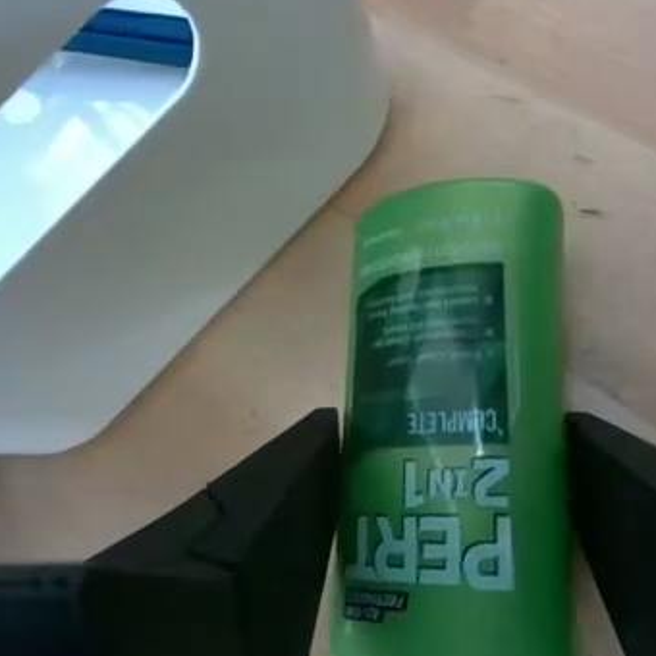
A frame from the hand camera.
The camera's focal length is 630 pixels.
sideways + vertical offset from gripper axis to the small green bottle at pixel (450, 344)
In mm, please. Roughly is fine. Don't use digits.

Left: two millimetres, up: twenty millimetres

